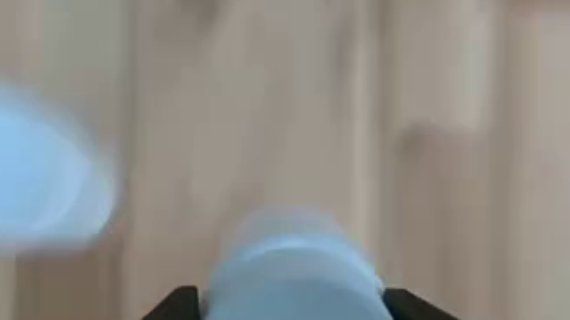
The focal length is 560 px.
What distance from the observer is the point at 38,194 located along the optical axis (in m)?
0.137

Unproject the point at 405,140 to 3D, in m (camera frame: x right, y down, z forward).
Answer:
(0.045, -0.007, 0.218)

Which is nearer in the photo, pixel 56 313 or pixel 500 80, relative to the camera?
pixel 56 313

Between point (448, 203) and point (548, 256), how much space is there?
1.67 inches

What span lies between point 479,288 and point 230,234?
0.310 ft

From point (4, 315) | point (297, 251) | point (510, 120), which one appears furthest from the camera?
point (510, 120)

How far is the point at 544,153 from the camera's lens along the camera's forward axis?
222mm

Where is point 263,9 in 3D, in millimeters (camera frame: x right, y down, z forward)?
(-9, -58, 223)

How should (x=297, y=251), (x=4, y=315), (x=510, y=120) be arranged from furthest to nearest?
(x=510, y=120), (x=4, y=315), (x=297, y=251)

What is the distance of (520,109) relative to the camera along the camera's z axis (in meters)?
0.224

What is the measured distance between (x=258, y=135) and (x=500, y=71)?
9.7 centimetres

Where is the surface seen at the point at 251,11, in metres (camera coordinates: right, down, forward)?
(-0.013, -0.057, 0.222)

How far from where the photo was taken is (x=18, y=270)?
19.6 cm

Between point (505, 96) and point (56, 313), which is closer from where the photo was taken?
point (56, 313)

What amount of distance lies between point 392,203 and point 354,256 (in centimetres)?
11.4

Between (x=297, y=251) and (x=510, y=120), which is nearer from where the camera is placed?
(x=297, y=251)

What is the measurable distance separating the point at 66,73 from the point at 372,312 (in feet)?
0.545

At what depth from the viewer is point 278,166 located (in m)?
0.211

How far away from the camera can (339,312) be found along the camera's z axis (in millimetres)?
90

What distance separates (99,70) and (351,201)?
0.354 ft

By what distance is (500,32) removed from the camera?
0.229 meters

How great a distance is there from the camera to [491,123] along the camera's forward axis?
0.730ft

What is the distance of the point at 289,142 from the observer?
0.213 meters
